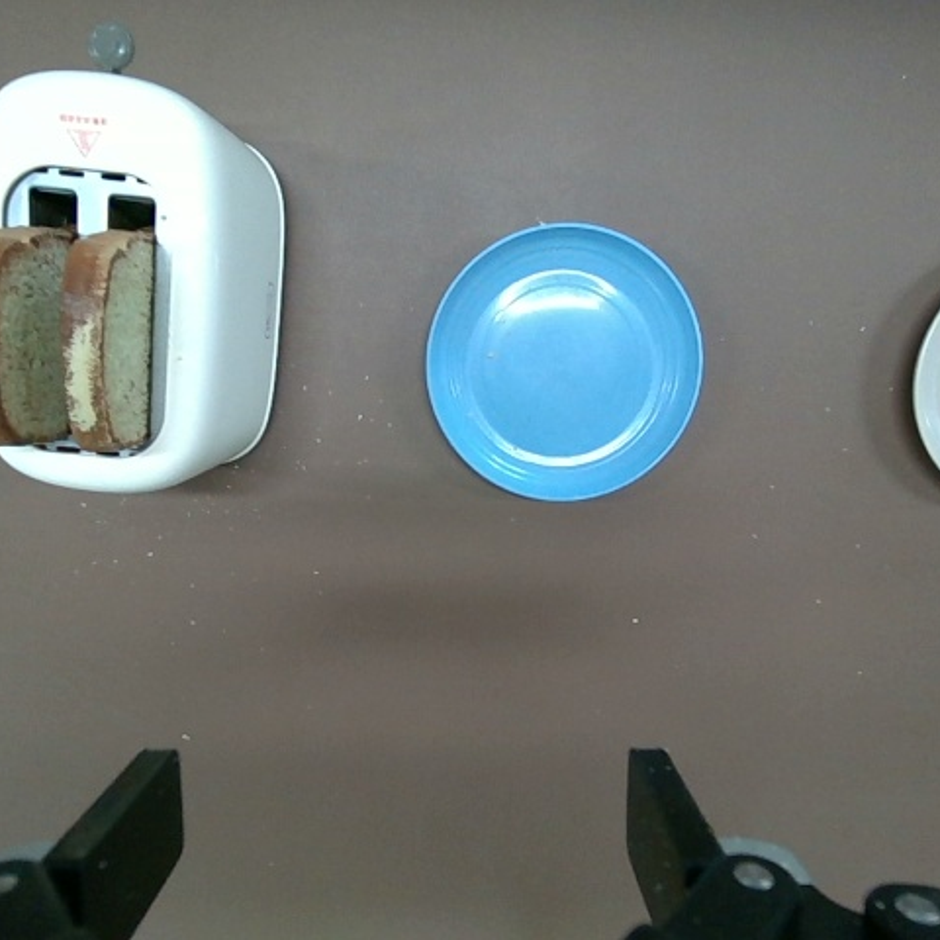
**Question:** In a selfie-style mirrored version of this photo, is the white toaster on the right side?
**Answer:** yes

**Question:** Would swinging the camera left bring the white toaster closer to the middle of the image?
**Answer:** yes

